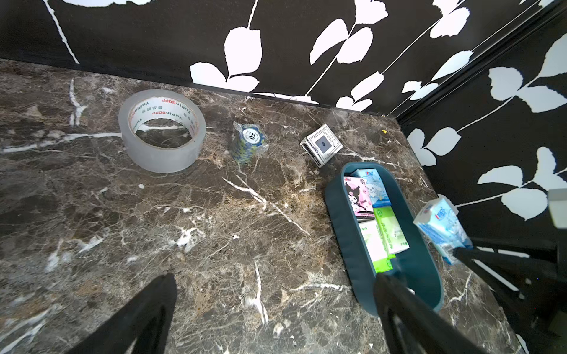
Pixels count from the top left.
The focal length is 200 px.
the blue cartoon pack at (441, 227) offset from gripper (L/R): 223 mm right
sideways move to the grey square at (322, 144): 94 mm right
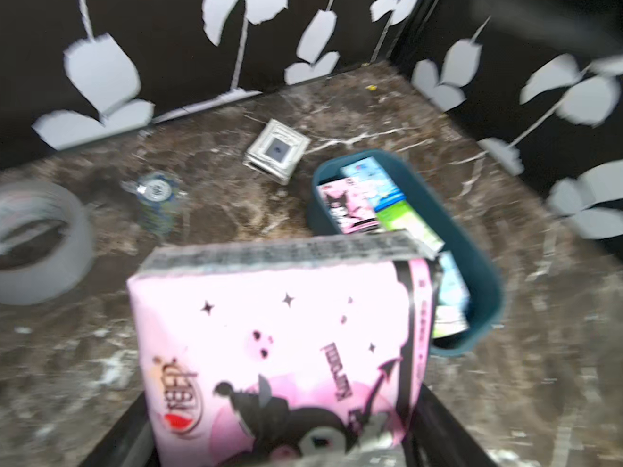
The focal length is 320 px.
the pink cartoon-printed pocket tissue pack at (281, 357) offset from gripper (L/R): 3 mm left
